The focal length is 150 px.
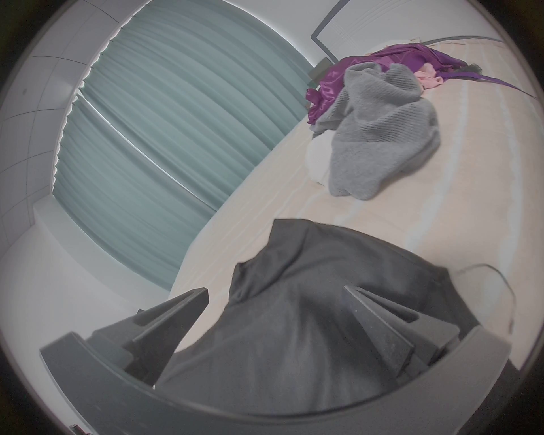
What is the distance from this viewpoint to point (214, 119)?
106.2cm

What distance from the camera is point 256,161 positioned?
128.4 centimetres

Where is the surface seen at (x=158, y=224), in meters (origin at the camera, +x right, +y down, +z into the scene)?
(-1.237, 0.074, 1.359)

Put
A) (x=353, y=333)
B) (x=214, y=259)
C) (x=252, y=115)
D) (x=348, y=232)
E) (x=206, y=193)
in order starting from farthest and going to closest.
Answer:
(x=206, y=193), (x=252, y=115), (x=214, y=259), (x=348, y=232), (x=353, y=333)

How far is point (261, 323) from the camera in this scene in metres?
0.147

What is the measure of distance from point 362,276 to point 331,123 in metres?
0.258

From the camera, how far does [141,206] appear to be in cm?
123.5

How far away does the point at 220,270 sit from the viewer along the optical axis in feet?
1.112

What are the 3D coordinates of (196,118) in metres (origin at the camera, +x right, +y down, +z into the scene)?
(-0.646, -0.845, 1.023)

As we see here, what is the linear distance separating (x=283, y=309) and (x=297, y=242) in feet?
0.251

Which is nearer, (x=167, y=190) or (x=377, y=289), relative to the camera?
(x=377, y=289)

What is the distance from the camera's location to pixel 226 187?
133.5 centimetres

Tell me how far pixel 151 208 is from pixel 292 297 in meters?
1.718

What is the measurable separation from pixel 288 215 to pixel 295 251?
0.102 meters

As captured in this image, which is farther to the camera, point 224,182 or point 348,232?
point 224,182

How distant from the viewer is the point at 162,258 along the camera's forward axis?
155.7 cm

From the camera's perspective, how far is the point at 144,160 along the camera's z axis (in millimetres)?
1059

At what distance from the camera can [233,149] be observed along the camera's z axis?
3.951ft

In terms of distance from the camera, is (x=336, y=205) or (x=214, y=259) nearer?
(x=336, y=205)

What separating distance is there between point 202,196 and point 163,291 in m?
1.689

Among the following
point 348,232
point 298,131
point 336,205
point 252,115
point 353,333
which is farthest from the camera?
point 252,115

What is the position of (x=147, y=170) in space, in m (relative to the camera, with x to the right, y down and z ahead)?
(-1.191, -0.455, 1.102)

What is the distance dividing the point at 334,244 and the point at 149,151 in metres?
1.623
